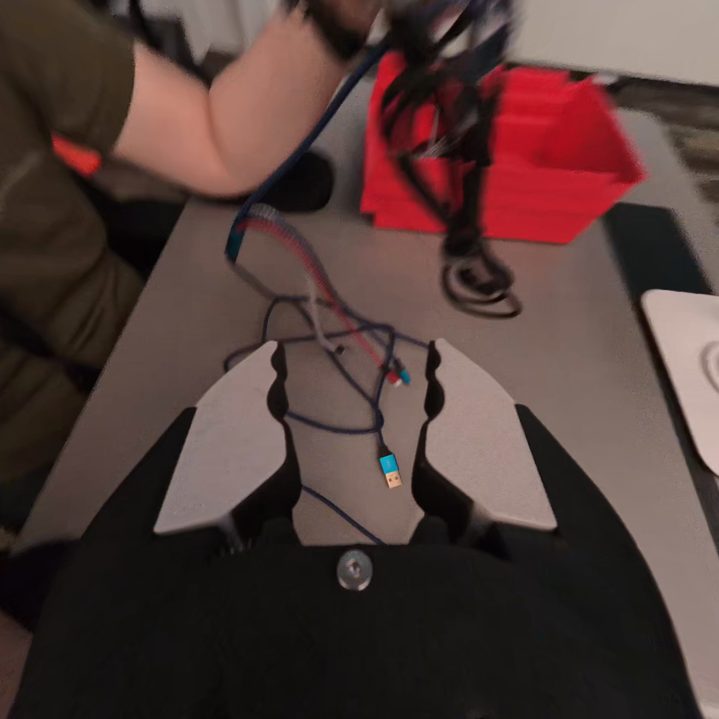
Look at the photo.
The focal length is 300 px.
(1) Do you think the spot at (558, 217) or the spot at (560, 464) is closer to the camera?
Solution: The spot at (560, 464).
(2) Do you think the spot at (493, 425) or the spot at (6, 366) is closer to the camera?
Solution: The spot at (493, 425).
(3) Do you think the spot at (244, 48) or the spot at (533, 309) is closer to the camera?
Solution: The spot at (533, 309).
